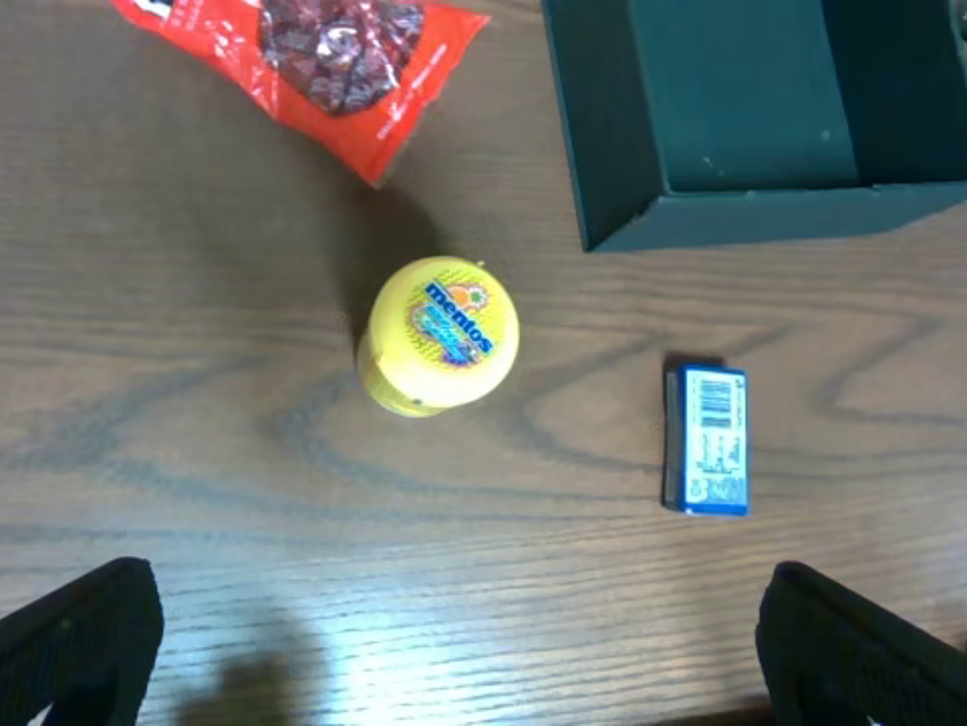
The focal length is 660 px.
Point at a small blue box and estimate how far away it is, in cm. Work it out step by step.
Location: (706, 438)
Opposite edges: (706, 357), (706, 515)
Apparent size = 515 - 357 = 158 px
Physical size ≈ 8.0 cm
Depth = focal length * physical size / apparent size = 660 * 8.0 / 158 = 33.4 cm
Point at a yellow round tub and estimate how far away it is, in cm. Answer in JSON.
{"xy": [438, 335], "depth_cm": 23.8}
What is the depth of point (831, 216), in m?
0.34
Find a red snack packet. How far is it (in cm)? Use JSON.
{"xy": [317, 49], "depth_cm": 31.3}
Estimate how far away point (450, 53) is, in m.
0.33
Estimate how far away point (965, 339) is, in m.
0.41
